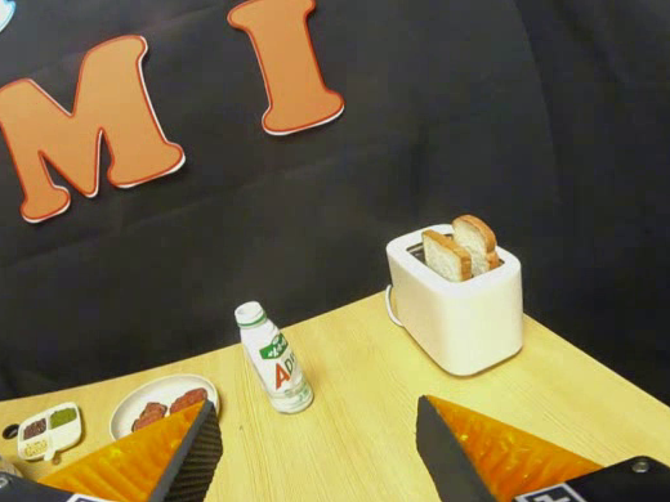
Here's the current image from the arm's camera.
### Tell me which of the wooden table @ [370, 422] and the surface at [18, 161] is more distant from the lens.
The surface at [18, 161].

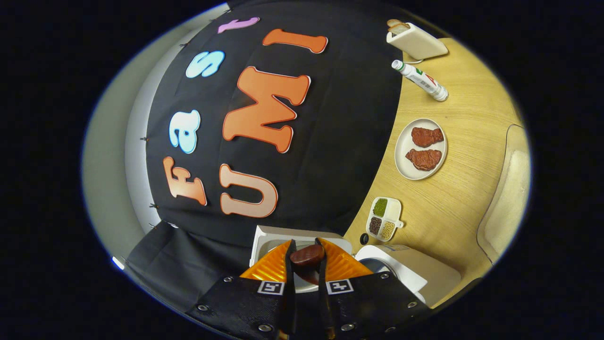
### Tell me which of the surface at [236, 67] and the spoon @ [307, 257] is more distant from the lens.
The surface at [236, 67].

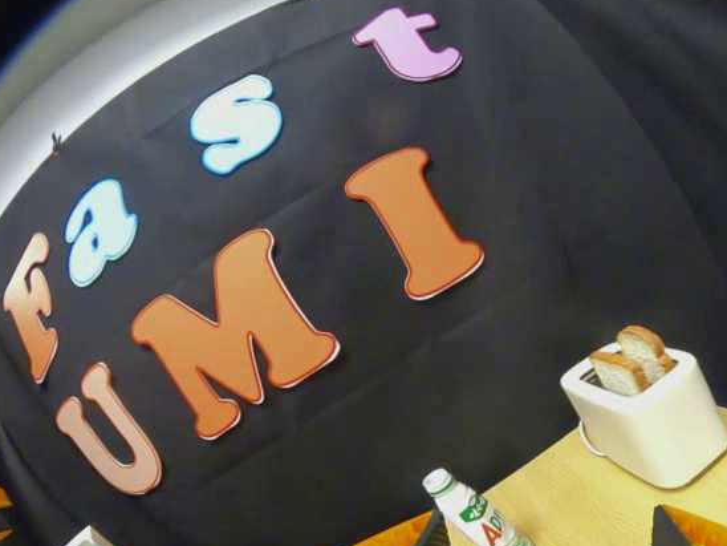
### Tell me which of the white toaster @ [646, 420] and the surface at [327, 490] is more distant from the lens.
The surface at [327, 490].

